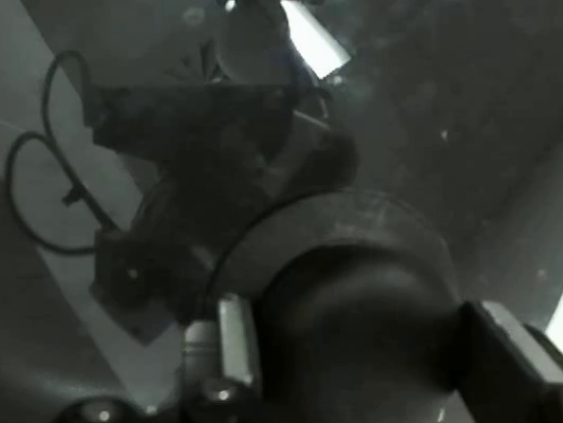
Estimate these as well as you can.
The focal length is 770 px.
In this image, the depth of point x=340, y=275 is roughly 0.153 metres.
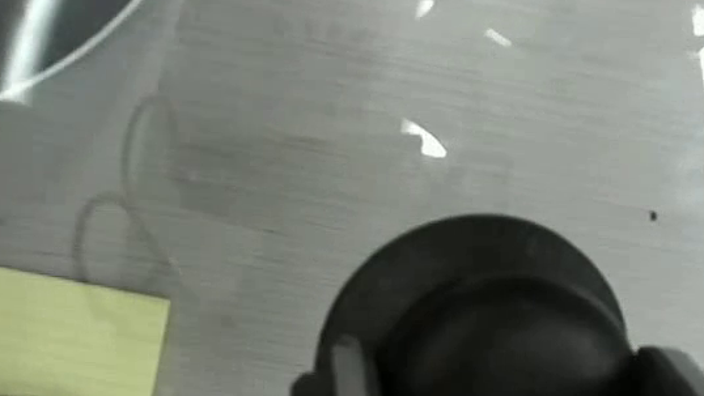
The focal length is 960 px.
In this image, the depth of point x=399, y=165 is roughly 0.422 metres.
